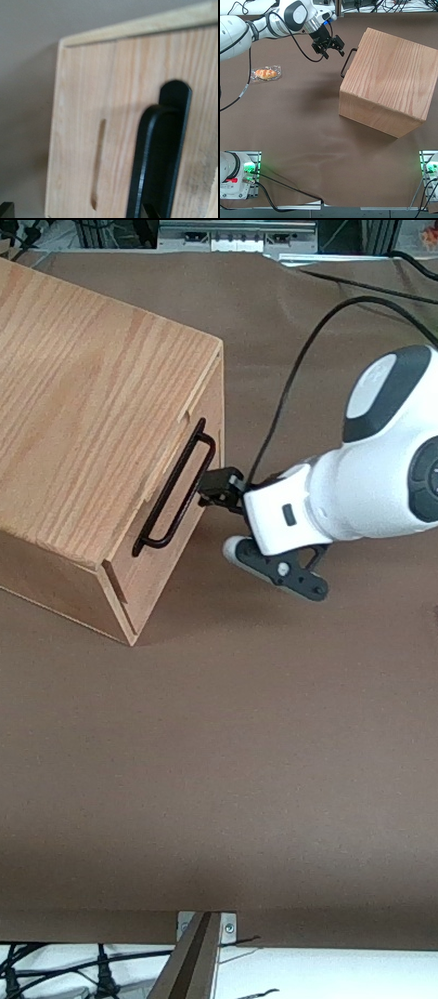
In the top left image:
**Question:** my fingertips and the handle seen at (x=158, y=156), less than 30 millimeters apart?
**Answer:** No

